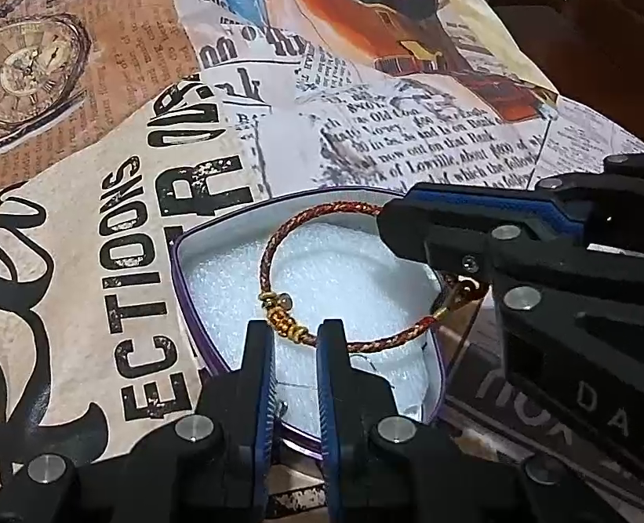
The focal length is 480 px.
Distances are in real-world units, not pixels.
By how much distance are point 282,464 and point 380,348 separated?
0.050 meters

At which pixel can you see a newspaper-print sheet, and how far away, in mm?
(107, 211), 199 mm

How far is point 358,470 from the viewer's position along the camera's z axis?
0.077 metres

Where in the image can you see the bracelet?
(296, 222)

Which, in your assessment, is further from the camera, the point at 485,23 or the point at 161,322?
the point at 485,23

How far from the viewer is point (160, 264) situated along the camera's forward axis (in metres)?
0.186

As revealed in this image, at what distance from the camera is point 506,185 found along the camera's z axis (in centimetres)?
23.5

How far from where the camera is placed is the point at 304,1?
486mm

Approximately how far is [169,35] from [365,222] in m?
0.292

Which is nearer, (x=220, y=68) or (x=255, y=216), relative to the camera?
(x=255, y=216)

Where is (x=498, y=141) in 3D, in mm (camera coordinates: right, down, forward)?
(100, -66, 254)

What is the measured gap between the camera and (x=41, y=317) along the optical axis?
0.175m

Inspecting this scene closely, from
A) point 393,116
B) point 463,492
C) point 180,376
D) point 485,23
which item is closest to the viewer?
point 463,492

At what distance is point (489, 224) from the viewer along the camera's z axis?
0.384 feet

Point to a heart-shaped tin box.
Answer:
[193,287]

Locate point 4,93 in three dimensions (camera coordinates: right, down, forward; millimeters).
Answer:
(-290, -148, 352)

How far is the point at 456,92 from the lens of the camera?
0.282m

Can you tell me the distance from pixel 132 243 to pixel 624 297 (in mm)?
173

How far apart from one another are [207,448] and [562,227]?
9.7cm

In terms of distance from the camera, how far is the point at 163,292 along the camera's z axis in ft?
0.590
